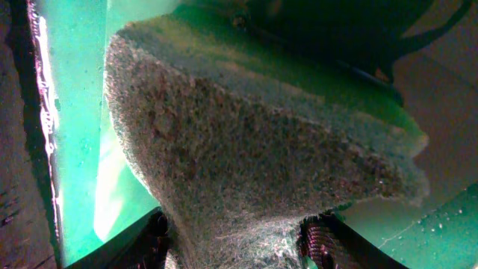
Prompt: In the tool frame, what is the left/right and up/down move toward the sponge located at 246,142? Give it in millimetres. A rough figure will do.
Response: 3mm right, 44mm up

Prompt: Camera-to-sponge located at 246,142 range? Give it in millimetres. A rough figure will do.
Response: approx. 61mm

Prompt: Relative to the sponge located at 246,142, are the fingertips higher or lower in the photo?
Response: lower

